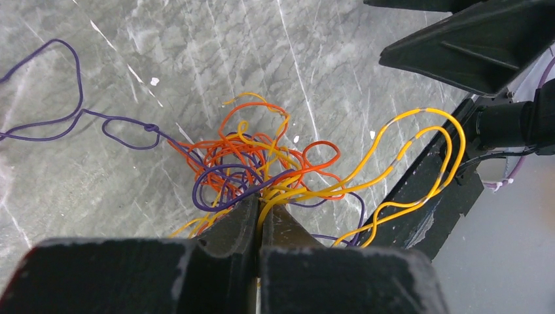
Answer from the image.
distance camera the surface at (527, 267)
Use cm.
49.6
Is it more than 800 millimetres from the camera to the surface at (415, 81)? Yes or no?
no
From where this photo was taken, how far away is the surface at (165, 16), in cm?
23.9
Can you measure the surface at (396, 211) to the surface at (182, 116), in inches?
11.0
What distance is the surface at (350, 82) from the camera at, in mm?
327
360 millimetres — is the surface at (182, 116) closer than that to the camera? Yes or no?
yes
